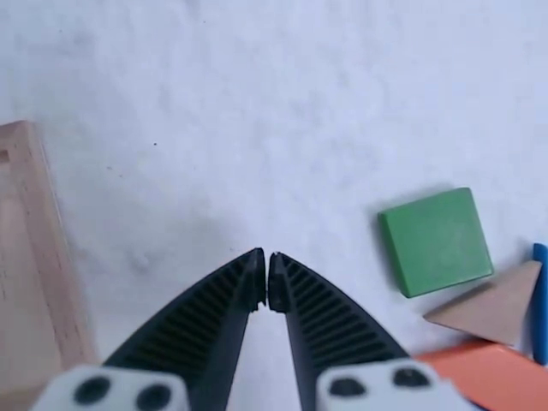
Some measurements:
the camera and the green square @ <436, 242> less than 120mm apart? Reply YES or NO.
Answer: NO
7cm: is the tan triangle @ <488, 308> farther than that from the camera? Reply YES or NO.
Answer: YES
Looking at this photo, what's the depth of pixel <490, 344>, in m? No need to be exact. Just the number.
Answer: 0.16
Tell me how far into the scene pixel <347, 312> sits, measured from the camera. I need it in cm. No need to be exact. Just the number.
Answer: 10
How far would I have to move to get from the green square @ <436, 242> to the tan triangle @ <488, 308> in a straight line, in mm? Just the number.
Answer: 35
